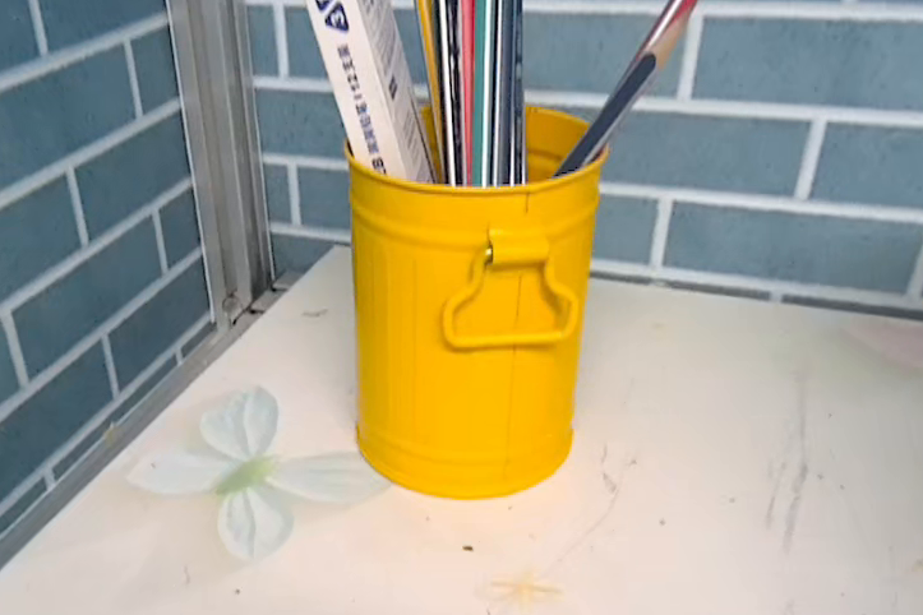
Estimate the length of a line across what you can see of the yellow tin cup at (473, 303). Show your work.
Actual span: about 8.2 cm
Edges: (357, 307), (584, 300)
Apparent span = sqrt((584 - 357)^2 + (307 - 300)^2) = 227 px
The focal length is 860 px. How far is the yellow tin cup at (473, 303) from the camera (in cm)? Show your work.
Distance = focal length * actual span / apparent span = 860 * 8.2 / 227 = 31.1 cm
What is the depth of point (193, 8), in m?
0.47
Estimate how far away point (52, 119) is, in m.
0.40
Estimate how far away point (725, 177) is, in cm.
43.9
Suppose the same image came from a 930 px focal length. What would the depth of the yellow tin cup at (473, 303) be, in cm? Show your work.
Distance = focal length * actual span / apparent span = 930 * 8.2 / 227 = 33.6 cm
